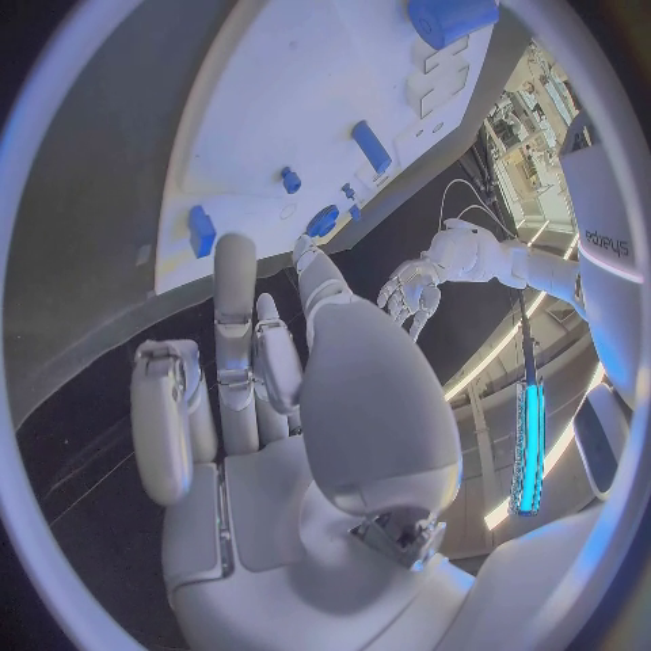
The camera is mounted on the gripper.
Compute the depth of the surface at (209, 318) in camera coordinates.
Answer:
70 cm.
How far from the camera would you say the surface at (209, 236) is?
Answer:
11 cm.
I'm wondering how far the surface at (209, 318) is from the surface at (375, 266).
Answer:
78 cm.
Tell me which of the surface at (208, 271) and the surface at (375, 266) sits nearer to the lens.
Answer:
The surface at (208, 271).
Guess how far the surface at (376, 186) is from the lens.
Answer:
29 cm.
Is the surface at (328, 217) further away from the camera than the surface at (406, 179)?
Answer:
No.
